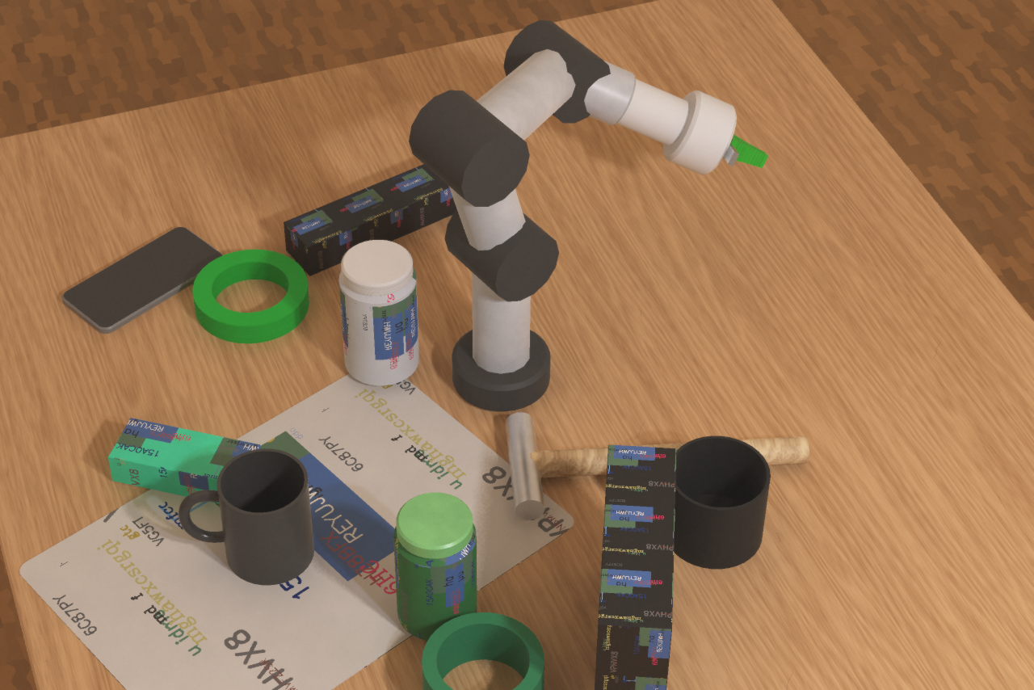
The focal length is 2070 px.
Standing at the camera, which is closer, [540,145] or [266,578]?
[266,578]

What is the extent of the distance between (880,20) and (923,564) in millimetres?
2248

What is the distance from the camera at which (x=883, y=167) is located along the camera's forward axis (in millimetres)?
2227

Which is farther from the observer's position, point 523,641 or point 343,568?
point 343,568

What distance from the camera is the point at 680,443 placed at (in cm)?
189.0

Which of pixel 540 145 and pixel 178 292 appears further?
pixel 540 145

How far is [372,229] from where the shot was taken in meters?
2.10

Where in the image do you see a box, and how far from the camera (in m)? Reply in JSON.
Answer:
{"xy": [171, 457], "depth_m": 1.860}

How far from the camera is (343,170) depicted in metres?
2.22

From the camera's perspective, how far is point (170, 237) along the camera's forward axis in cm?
212.1

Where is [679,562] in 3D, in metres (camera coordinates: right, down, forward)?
(0.143, 0.192, 1.819)

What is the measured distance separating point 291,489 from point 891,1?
8.022 ft

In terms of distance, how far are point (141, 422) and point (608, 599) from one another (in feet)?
1.74

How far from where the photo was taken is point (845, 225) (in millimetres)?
2157

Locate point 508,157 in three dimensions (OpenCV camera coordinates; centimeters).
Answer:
(-0.7, -15.8, 174.2)

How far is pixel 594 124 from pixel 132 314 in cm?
56.6

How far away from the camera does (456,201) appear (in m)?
1.80

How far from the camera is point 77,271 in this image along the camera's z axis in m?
2.09
